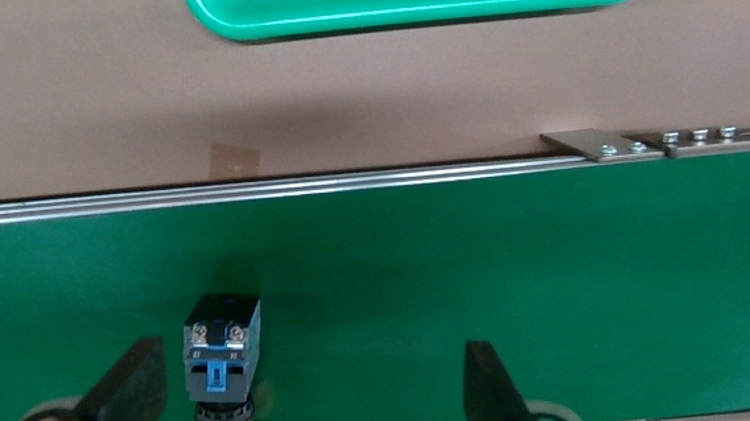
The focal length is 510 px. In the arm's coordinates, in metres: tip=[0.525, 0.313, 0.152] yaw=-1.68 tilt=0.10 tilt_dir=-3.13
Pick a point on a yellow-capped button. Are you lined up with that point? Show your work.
Yellow-capped button: pixel (222, 383)
Where the gripper would land: (327, 252)
Gap right in the image ≈ -0.046 m
Gap up in the image ≈ -0.047 m
Image right, in the arm's axes = (cos(yaw), sin(yaw)) = (cos(-1.68), sin(-1.68)) = (-0.109, -0.994)
Image up, in the arm's axes = (-sin(yaw), cos(yaw)) = (0.994, -0.109)
Move = gap right · image right + gap up · image up = -0.046 · (-0.109, -0.994) + (-0.047) · (0.994, -0.109) = (-0.042, 0.051) m
Goal = tip + move = (0.525, 0.313) + (-0.042, 0.051) = (0.483, 0.364) m
Distance to move = √((-0.042)² + 0.051²) = 0.066 m
Lined up (within 0.02 m)? 0.066 ≥ 0.02, so no
